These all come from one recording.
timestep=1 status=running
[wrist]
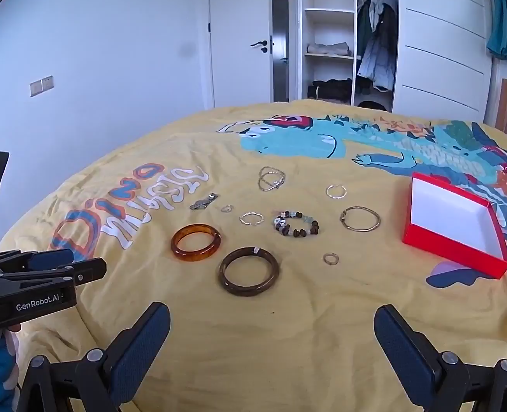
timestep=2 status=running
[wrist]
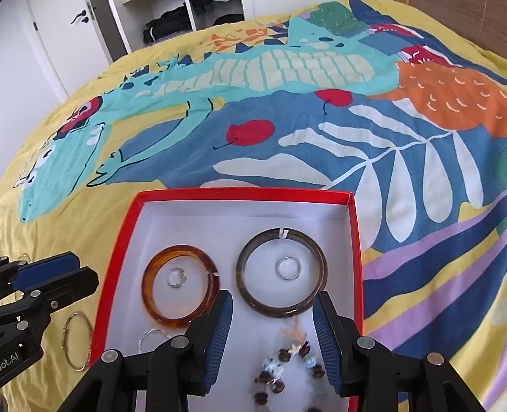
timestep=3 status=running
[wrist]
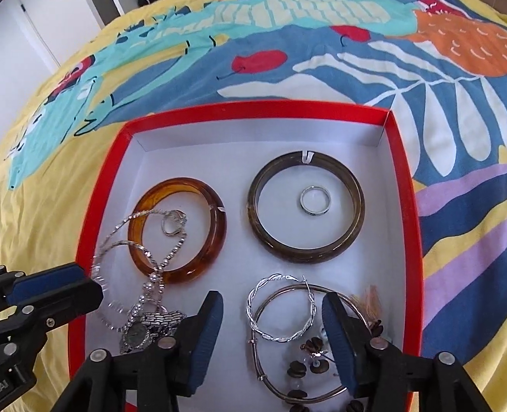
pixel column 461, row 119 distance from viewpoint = 150 mm.
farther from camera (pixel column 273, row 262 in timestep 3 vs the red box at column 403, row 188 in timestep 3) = Pixel column 273, row 262 in timestep 3.
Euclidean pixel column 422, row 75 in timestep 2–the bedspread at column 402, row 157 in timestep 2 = 232 mm.
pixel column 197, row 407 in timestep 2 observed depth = 136 mm.
